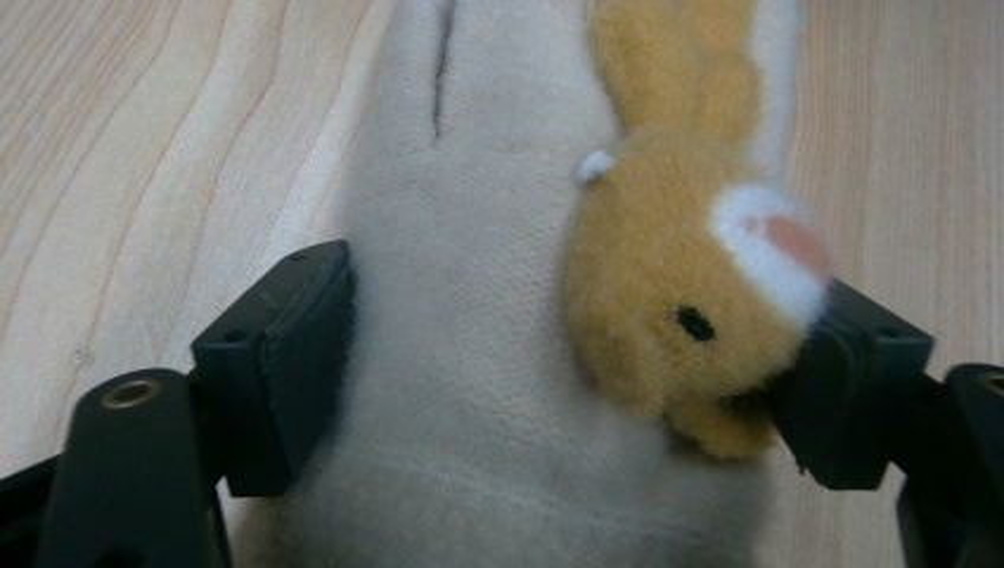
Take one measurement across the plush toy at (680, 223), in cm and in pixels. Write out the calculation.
Physical size: about 2.9 cm
Edge pixels: (578, 213), (816, 237)
Apparent size = sqrt((816 - 578)^2 + (237 - 213)^2) = 239 px
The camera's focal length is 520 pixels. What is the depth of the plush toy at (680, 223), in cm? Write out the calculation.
Depth = focal length * physical size / apparent size = 520 * 2.9 / 239 = 6.3 cm
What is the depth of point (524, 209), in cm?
7.3
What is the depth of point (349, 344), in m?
0.087
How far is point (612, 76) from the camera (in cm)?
7.9
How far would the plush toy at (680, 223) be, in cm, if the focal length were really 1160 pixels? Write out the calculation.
Depth = focal length * physical size / apparent size = 1160 * 2.9 / 239 = 14.1 cm
